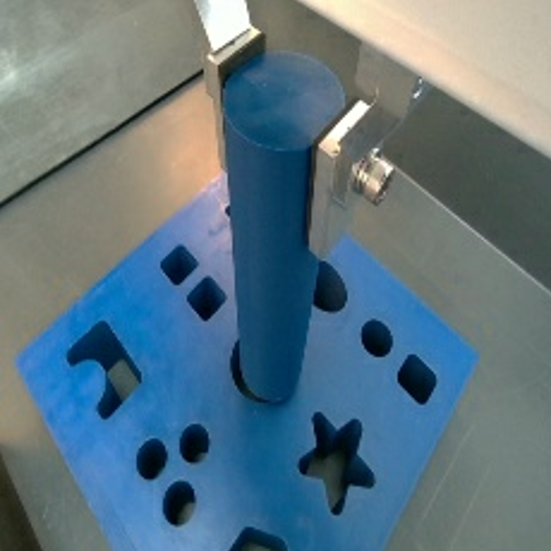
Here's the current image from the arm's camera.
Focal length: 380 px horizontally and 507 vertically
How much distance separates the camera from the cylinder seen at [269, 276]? 14.2 centimetres
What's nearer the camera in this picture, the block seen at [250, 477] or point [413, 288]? the block seen at [250, 477]
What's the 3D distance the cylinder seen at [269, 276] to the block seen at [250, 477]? 11.9 centimetres
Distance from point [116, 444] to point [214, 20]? 19.0 centimetres
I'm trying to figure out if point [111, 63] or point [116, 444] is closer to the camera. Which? point [116, 444]
